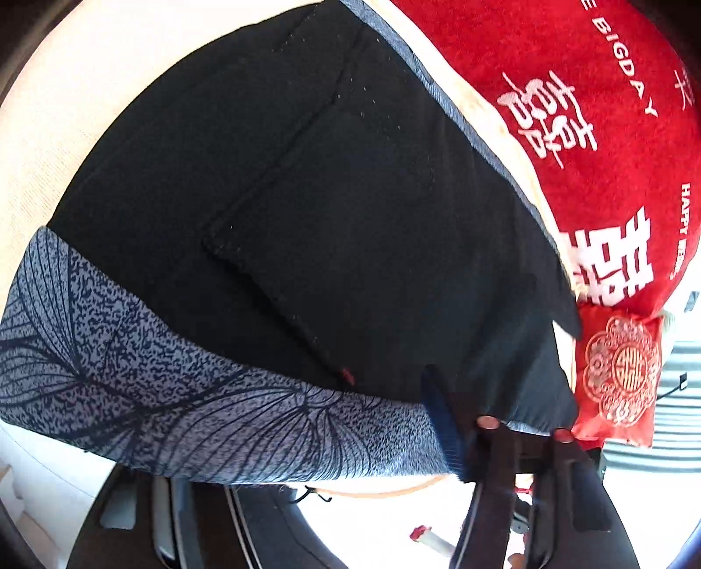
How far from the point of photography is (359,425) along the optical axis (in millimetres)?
115

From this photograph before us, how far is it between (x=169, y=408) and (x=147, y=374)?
1.4 centimetres

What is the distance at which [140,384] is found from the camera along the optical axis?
0.068 meters

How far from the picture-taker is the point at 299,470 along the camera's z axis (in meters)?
0.089

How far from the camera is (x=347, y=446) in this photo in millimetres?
107

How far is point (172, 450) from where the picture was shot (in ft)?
0.209

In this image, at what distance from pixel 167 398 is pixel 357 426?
0.268ft

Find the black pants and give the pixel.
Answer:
(307, 210)

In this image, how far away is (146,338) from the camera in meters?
0.074

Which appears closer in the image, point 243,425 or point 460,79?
point 243,425

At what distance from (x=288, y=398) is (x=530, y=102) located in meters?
0.456

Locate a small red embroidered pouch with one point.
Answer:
(618,372)

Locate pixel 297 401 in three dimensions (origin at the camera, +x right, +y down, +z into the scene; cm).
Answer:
(-2.3, 4.2, 10.4)

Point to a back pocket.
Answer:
(333,228)

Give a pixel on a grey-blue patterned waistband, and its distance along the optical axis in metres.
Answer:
[184,394], 0.077 metres

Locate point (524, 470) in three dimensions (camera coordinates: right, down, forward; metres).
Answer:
(0.062, 0.063, 0.069)

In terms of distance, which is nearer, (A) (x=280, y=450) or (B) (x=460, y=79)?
(A) (x=280, y=450)

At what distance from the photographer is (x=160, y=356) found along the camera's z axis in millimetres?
76

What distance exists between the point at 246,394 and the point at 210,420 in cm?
1.8

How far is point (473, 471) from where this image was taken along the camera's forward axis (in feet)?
0.211
